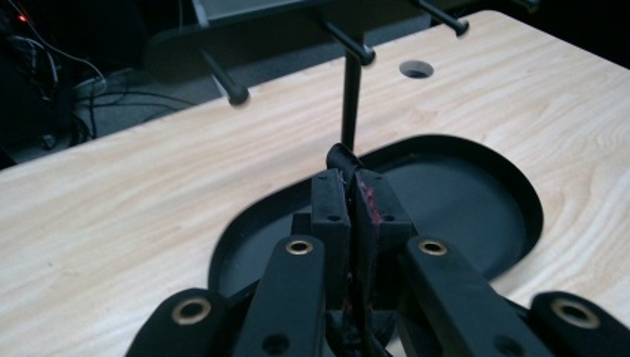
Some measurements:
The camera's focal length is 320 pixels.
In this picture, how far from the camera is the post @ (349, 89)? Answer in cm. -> 22.7 centimeters
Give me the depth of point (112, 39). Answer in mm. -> 1377 millimeters
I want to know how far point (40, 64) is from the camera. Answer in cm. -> 133.8 centimeters
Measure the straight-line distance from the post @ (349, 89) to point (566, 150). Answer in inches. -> 11.4 inches
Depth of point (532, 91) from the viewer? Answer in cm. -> 42.7 centimeters
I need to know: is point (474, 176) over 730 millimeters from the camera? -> No
